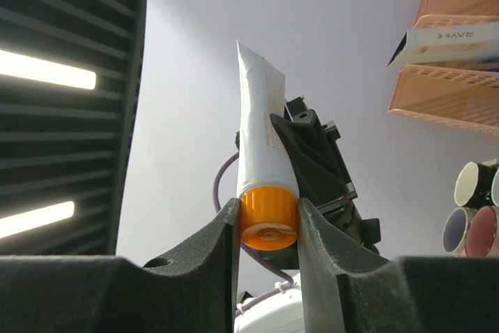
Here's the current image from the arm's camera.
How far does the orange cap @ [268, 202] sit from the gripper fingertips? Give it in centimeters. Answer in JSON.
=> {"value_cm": 1.3}
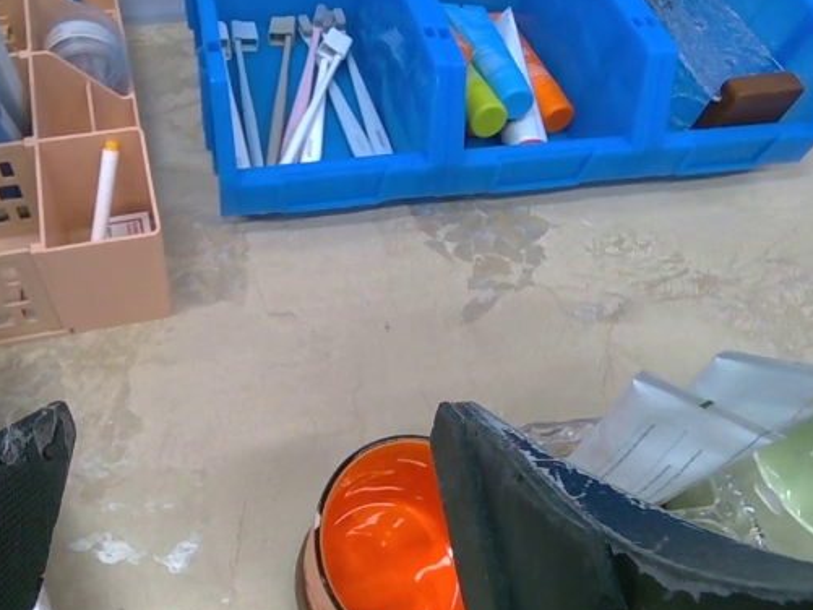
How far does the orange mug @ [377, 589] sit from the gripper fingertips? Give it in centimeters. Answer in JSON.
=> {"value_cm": 23.2}
